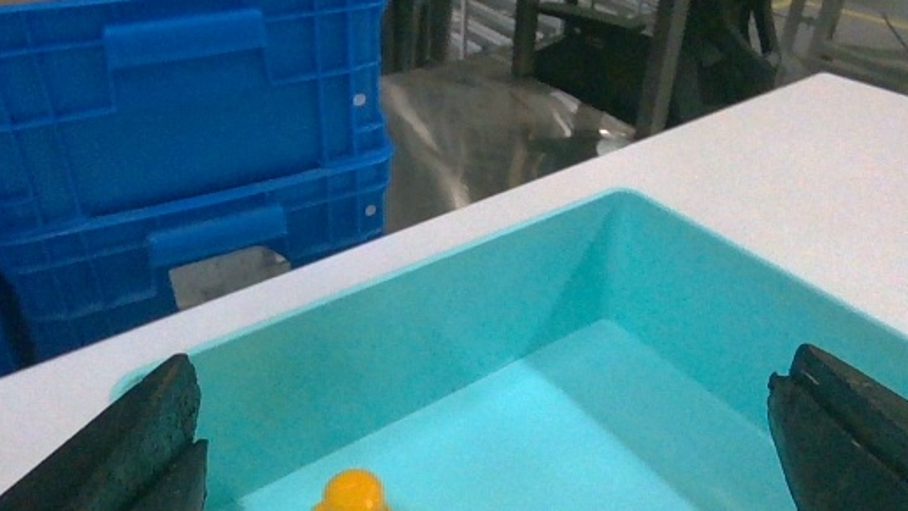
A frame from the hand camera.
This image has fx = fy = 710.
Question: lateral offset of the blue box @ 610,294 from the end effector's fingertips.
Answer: 4.4 in right.

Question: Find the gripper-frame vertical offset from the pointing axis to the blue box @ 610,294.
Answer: 8.7 in down.

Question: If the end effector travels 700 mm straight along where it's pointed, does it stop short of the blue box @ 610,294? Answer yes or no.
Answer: No.

